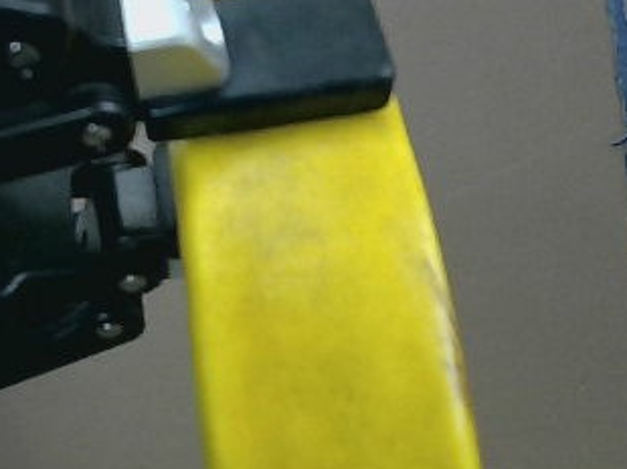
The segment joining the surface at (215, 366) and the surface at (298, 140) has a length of 0.037 m.
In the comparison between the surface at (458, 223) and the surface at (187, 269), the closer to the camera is the surface at (187, 269).
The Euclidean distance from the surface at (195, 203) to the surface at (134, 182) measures 0.027 m.
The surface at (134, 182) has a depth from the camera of 0.162 m.
